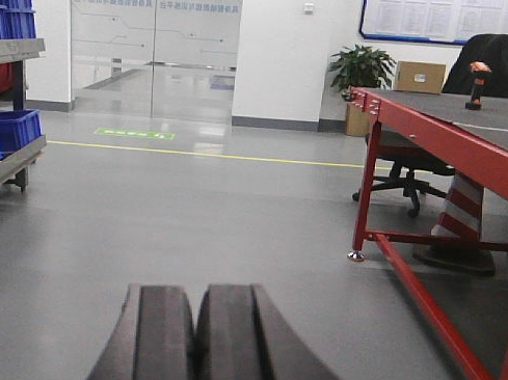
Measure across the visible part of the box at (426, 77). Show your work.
Physical span ≈ 23.0 cm
Edge pixels: (396, 75), (443, 79)
Apparent span = √((443 − 396)² + (79 − 75)²) = 47 px
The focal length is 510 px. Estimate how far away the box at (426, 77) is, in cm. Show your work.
Distance from the camera = focal length × physical span / apparent span = 510 × 23.0 / 47 = 249.6 cm
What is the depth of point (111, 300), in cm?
189.5
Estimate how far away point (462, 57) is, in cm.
307.9
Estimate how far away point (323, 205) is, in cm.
310.4
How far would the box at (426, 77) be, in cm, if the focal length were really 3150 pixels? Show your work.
Distance from the camera = focal length × physical span / apparent span = 3150 × 23.0 / 47 = 1541.5 cm
